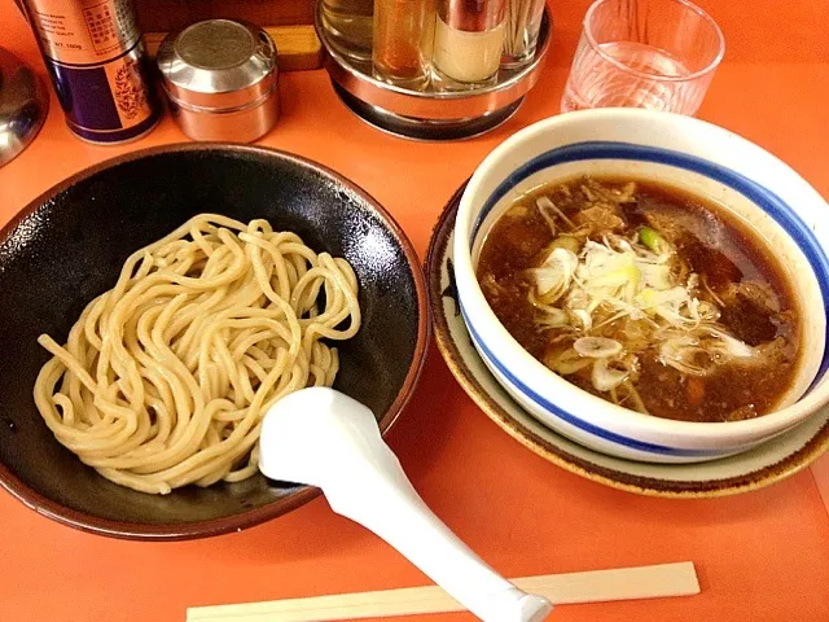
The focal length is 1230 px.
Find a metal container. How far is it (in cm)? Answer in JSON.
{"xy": [220, 80], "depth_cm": 61.7}
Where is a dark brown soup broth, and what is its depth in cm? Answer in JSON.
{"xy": [700, 250], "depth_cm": 55.4}
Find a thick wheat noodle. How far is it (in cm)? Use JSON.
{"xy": [194, 351], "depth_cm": 57.0}
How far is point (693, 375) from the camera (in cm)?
51.5
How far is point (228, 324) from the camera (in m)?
0.57
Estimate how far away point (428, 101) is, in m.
0.64
